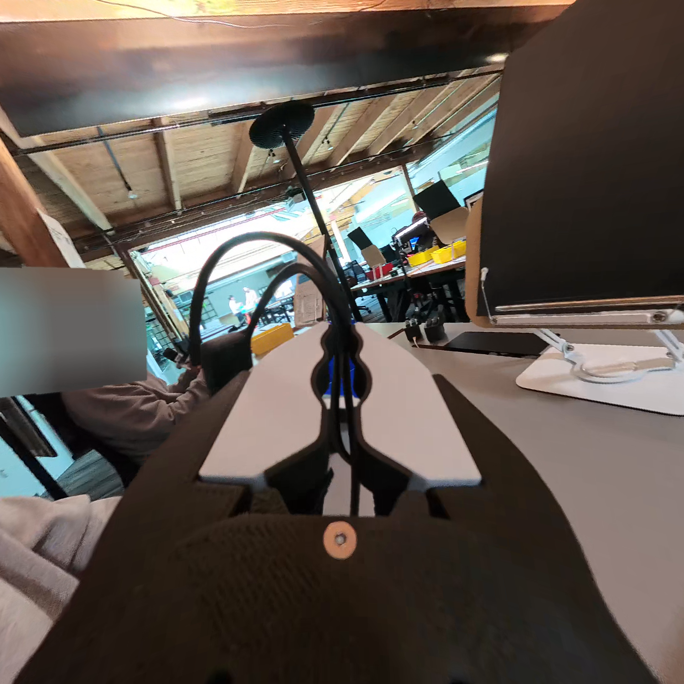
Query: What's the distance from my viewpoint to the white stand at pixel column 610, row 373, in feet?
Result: 1.4
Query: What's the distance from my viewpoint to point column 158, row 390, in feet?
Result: 3.4
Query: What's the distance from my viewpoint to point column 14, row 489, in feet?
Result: 10.1
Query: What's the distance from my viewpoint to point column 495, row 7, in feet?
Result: 10.5
